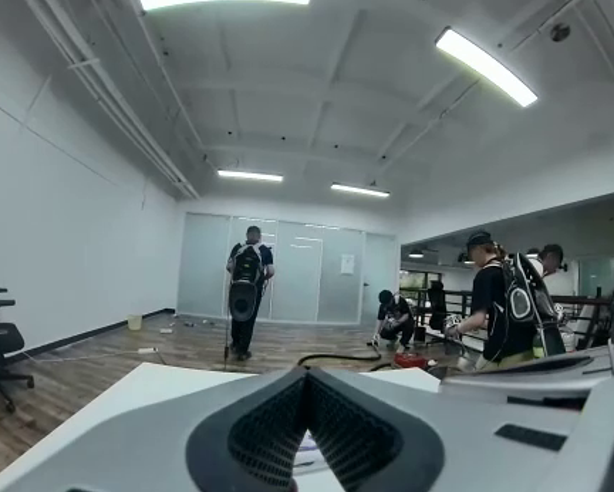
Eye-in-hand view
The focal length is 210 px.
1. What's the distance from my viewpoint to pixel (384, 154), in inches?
Approximately 162.8 in.
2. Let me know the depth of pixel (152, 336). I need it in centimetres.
It's 245.4 cm away.
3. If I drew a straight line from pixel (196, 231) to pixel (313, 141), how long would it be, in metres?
The distance is about 3.114 m.
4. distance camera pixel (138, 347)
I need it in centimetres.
I'd say 198.5 cm.
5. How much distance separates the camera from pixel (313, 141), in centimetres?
Its depth is about 400.6 cm.
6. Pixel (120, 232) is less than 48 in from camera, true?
No.
